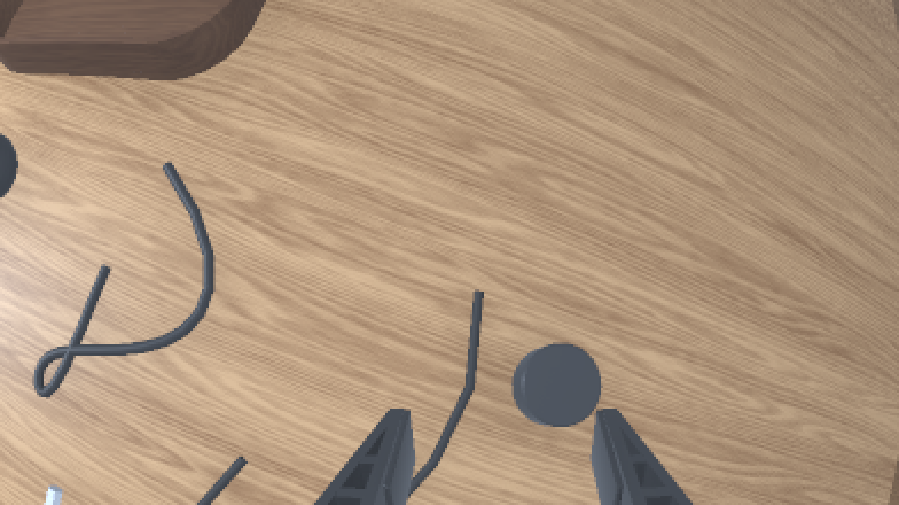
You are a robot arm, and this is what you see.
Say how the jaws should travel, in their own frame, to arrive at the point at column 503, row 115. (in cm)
right by 0.0 cm, up by 7.4 cm, forward by 19.1 cm
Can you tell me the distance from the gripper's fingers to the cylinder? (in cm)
10.8 cm
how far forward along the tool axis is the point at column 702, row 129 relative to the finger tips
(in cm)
22.3 cm
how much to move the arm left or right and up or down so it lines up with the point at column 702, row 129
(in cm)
right by 13.2 cm, up by 7.0 cm
